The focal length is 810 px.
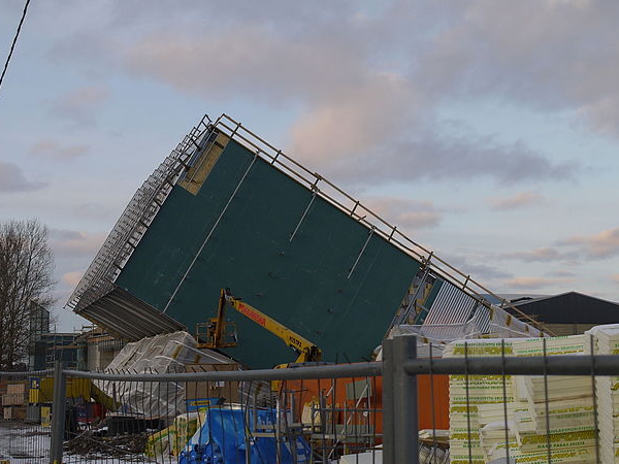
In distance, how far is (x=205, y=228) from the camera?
33.5 metres

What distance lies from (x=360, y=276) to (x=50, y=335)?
50.8m

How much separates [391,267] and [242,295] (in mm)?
6511

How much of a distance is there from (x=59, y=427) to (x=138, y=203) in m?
28.2

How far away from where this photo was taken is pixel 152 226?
33338 millimetres

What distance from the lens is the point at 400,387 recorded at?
357 cm

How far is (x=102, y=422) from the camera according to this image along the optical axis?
8.57m

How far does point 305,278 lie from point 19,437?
22.7 metres

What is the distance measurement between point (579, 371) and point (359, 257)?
104ft

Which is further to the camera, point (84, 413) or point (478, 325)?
point (478, 325)

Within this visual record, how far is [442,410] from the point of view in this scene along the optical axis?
1891 cm

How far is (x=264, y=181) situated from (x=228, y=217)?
2.22 meters

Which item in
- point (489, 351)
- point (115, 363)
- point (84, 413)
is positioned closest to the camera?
point (489, 351)

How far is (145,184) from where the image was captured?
118ft

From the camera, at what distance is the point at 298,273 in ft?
112

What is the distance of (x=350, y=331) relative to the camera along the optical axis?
112ft

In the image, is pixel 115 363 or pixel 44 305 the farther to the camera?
pixel 44 305

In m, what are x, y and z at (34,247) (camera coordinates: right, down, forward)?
(-22.95, 1.34, 68.36)

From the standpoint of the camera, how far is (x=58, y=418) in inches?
305

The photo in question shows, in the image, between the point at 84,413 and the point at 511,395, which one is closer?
the point at 511,395

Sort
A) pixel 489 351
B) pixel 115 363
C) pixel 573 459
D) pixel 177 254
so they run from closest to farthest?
1. pixel 573 459
2. pixel 489 351
3. pixel 177 254
4. pixel 115 363

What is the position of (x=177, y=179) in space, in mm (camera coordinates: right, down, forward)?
(-5453, -2162, 33777)

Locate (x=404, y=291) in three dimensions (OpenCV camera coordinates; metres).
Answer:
(4.12, 2.56, 34.80)
